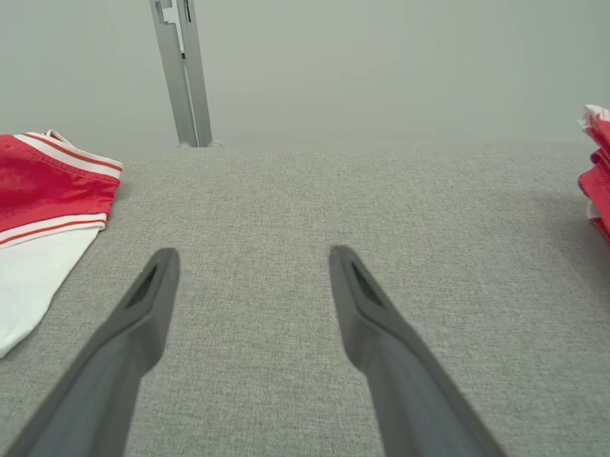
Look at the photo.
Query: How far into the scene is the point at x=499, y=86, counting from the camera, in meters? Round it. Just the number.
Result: 0.74
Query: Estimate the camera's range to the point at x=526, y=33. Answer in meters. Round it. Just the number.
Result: 0.69
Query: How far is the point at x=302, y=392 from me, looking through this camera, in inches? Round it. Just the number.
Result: 7
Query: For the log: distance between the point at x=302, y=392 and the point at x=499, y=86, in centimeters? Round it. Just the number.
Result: 74
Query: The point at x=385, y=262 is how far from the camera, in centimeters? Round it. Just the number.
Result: 26
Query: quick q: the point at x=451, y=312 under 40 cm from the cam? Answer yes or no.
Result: Yes.
